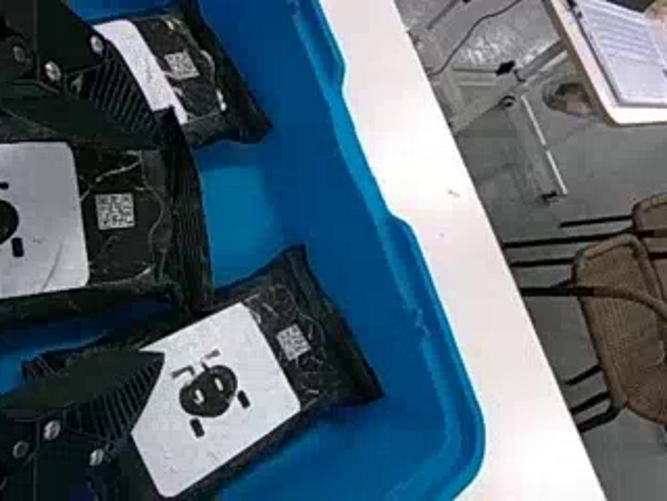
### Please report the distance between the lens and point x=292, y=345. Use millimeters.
221

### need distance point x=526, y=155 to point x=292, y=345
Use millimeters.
2061

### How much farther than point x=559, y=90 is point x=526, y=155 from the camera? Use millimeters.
789

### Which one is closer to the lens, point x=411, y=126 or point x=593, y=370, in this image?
point x=411, y=126

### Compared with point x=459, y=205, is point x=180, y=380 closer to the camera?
yes

